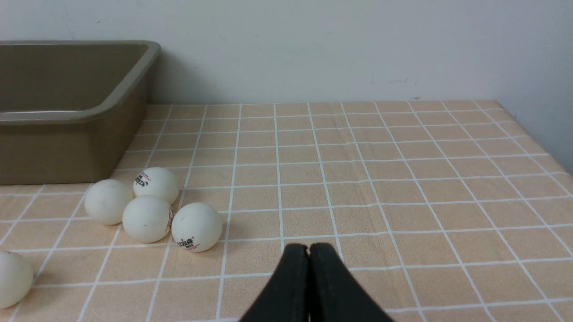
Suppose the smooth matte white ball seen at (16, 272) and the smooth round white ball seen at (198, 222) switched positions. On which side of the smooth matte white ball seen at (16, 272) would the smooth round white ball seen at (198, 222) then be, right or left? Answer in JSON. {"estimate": "left"}
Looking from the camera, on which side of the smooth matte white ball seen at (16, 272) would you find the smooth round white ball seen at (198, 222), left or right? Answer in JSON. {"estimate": "right"}
